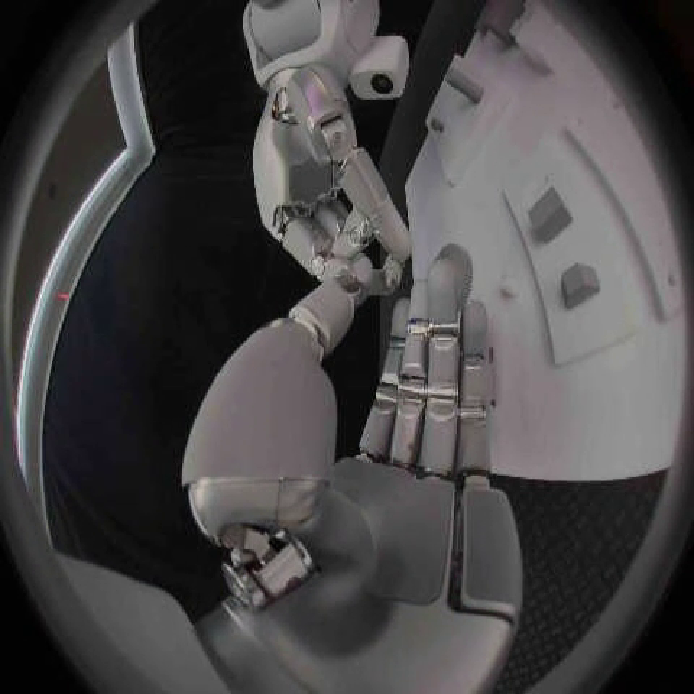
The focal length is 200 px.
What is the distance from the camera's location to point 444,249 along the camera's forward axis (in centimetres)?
18.1

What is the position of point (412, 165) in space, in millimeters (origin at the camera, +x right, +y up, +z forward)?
(113, 260, 285)

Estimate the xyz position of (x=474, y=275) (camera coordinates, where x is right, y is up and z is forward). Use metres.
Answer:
(0.109, 0.050, 0.146)

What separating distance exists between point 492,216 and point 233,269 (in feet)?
2.733

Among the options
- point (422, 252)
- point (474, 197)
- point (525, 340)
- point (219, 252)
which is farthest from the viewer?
point (219, 252)

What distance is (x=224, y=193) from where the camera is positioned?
0.807 metres

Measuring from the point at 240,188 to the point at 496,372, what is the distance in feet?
3.813

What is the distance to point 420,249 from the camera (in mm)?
242

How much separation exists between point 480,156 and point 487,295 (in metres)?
0.110

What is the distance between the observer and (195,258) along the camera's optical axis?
699mm

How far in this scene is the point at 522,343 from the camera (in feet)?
0.327

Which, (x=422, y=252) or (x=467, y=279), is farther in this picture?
(x=422, y=252)

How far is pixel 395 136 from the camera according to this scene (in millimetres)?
374

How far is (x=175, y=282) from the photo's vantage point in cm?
63.6

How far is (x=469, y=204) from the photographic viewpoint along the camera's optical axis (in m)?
0.149

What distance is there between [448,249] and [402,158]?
292 millimetres

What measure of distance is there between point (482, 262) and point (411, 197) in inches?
7.80

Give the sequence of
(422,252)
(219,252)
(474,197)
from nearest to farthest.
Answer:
(474,197) < (422,252) < (219,252)

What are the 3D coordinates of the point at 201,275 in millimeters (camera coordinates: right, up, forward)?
(-632, 245, 682)

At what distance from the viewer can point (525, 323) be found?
98 millimetres

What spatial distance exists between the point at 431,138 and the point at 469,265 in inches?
7.88
